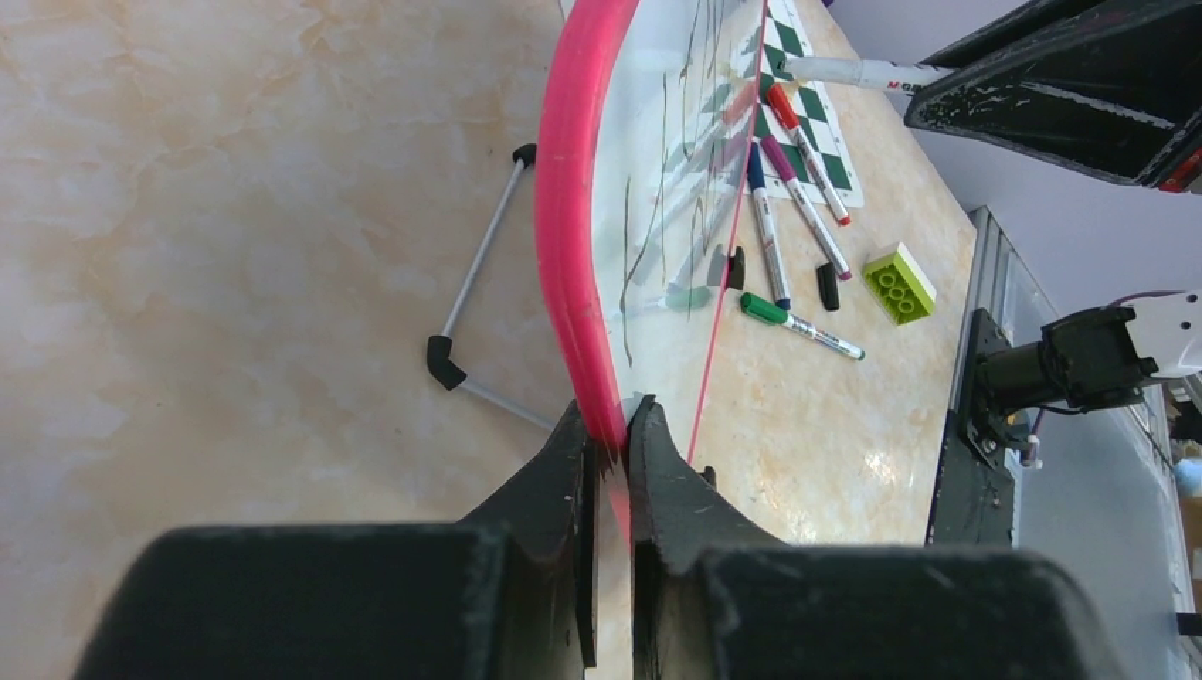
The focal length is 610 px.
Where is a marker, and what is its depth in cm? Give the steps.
Pixel: (774, 152)
Edge pixels: (765, 138), (850, 279)
Span in pixels = √((850 − 765)² + (279 − 138)²) = 165 px
Physical span ≈ 14.0 cm
Depth = focal length × physical span / span in pixels = 610 × 14.0 / 165 = 51.8 cm
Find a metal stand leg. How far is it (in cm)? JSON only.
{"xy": [448, 374], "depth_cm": 28.0}
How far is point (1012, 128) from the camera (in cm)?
22.3
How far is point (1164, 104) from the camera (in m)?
0.20
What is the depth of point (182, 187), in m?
0.24
